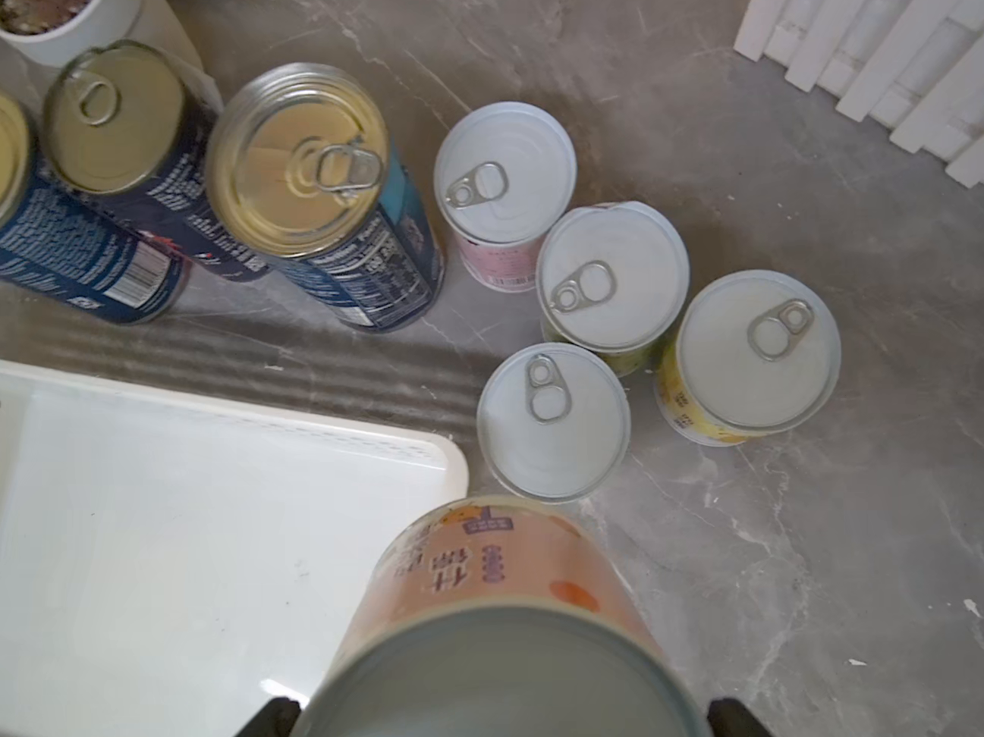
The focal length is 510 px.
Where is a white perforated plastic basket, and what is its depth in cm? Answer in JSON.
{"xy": [87, 556], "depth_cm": 33.7}
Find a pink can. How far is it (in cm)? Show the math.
Location: (507, 155)
Opposite edges: (435, 165), (559, 217)
Apparent size = sqrt((559 - 435)^2 + (217 - 165)^2) = 134 px
Actual size: about 7.3 cm
Depth = focal length * actual size / apparent size = 510 * 7.3 / 134 = 27.8 cm
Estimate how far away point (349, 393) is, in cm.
33.3
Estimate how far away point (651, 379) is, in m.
0.31
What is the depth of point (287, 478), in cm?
32.7
